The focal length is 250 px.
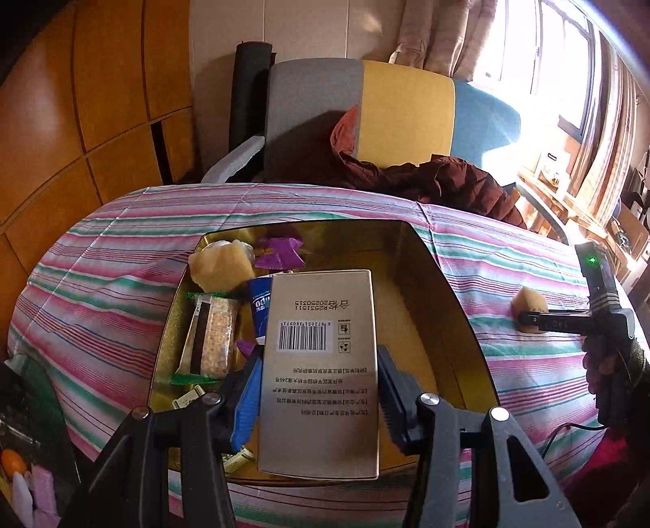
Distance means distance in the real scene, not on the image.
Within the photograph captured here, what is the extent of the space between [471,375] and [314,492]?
6.67 inches

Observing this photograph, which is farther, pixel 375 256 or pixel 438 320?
pixel 375 256

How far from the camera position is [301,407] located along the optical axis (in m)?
0.089

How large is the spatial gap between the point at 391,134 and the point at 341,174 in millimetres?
359

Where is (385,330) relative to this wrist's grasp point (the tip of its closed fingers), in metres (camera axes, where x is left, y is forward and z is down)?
(-0.072, 0.129, 0.016)

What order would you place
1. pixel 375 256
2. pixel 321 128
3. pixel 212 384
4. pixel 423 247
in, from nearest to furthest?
pixel 212 384 < pixel 423 247 < pixel 375 256 < pixel 321 128

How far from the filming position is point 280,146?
2.945 feet

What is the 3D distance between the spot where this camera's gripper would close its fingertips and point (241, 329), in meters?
0.149

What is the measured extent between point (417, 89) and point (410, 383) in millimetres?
1055

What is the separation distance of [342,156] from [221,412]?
0.759 m

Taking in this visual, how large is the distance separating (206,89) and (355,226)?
1.284 metres

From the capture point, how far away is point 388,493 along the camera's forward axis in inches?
5.66

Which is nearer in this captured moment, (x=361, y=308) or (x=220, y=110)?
(x=361, y=308)

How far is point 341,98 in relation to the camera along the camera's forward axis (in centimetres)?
76.1

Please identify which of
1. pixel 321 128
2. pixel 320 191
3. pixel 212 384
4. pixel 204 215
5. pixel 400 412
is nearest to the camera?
pixel 400 412

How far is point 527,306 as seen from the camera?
0.251m

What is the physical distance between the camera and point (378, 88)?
28.27 inches

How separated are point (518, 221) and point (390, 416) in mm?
777

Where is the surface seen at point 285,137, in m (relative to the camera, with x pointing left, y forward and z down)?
(0.134, 0.873, -0.590)

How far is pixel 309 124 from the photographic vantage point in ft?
2.728

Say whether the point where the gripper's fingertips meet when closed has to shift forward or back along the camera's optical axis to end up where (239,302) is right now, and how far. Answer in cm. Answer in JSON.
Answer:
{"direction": "forward", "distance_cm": 13.7}

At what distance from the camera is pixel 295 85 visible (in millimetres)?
752

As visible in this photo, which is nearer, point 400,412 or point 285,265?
point 400,412

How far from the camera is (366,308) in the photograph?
0.110m

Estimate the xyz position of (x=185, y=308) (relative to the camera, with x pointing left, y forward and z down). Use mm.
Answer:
(140, 234, 26)

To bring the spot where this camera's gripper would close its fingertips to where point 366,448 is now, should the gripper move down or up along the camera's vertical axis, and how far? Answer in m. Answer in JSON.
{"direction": "down", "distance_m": 0.028}

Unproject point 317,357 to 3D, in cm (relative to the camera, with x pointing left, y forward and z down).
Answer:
(0.1, 9.9, 3.0)
